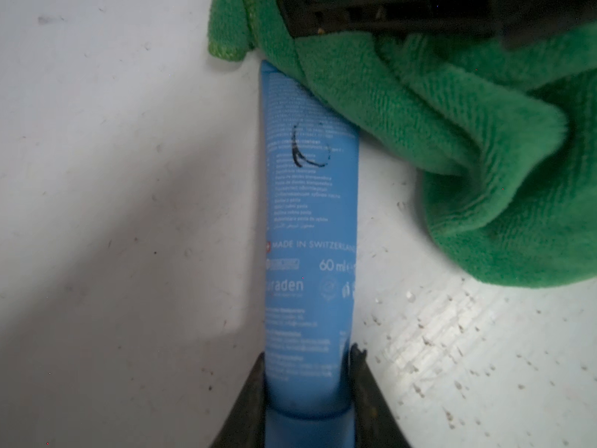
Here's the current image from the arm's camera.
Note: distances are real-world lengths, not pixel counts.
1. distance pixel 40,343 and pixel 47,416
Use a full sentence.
The straight-line distance between pixel 40,343 and pixel 47,416 is 2.8 centimeters.
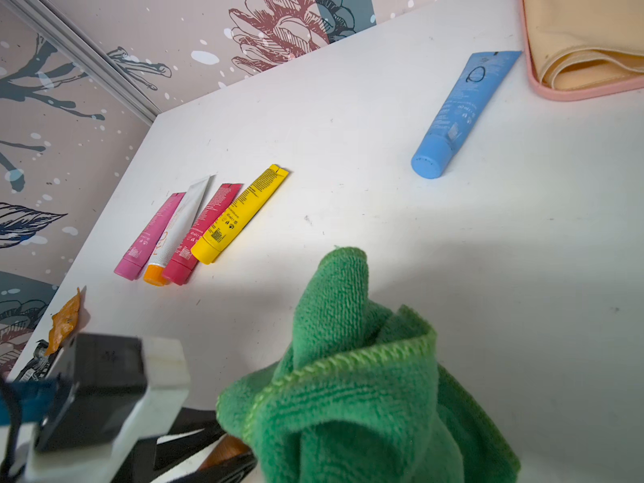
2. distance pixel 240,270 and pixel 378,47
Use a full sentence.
The straight-line distance between pixel 240,270 and pixel 378,47 is 28.6 centimeters.
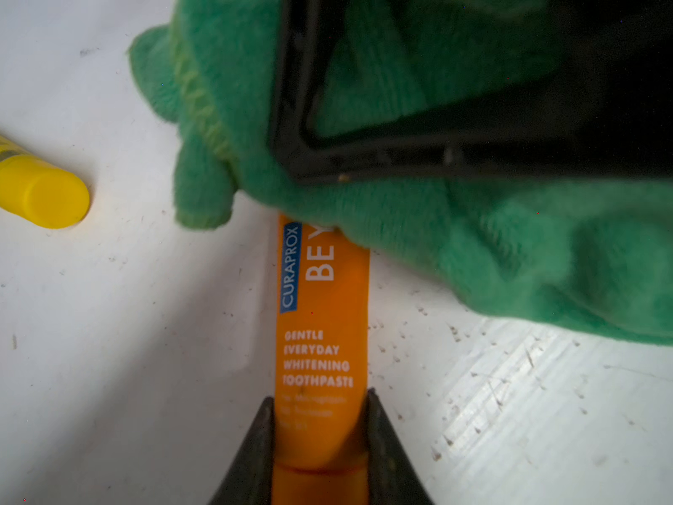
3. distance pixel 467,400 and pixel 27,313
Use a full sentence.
The straight-line distance between pixel 467,400 and pixel 27,313 is 21.6 centimeters.
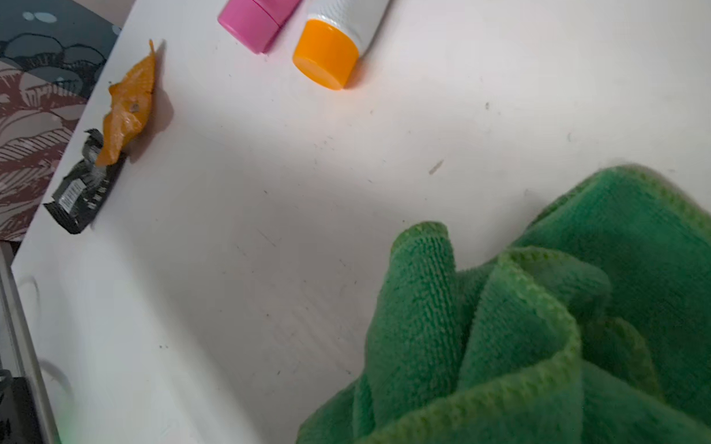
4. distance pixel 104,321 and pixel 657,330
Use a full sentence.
The straight-line distance between pixel 104,321 and pixel 657,330 is 34.9 centimeters.
